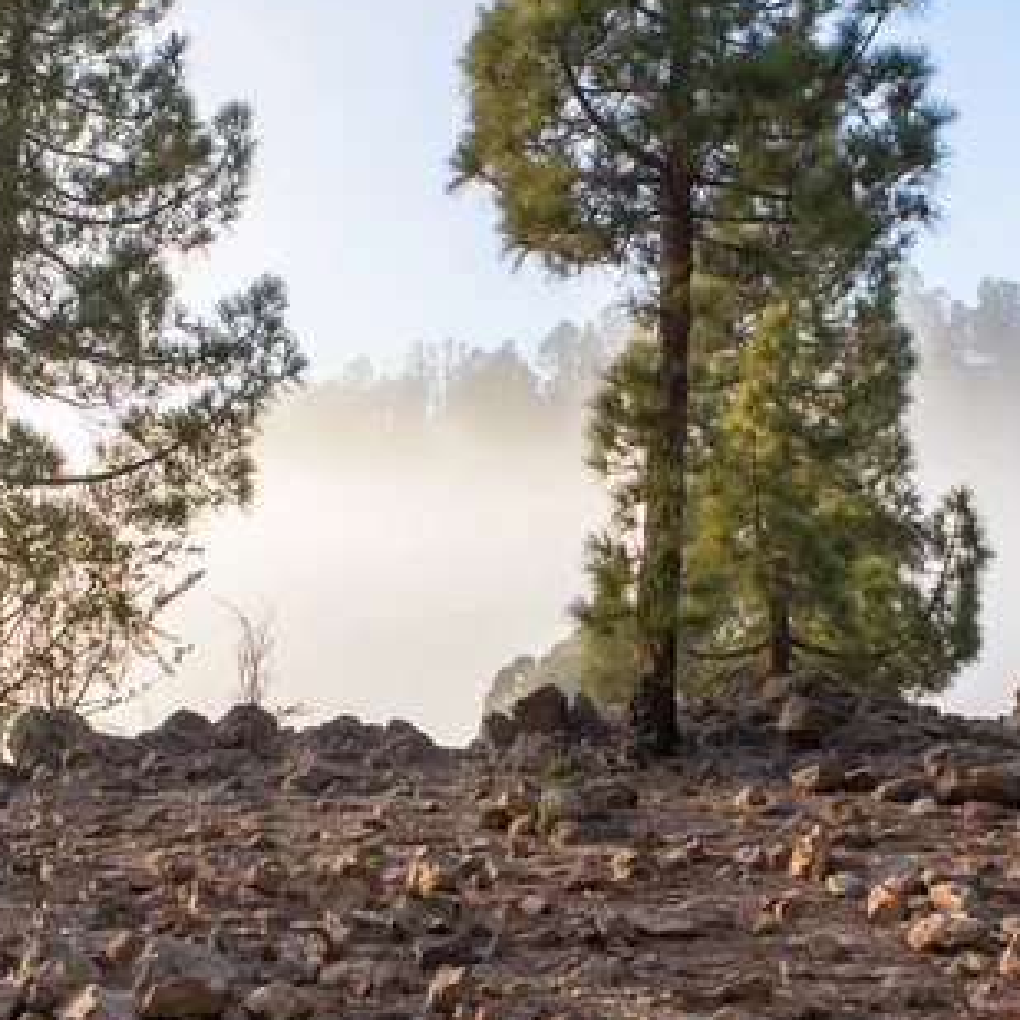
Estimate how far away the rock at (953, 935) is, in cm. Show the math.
Endpoints: (906, 932), (989, 934)
True size ≈ 32.3 cm
Size in the image = √((989 − 906)² + (934 − 932)²) = 83 px
Focal length ≈ 1540 px
Distance = focal length × true size / size in the image = 1540 × 32.3 / 83 = 599.3 cm
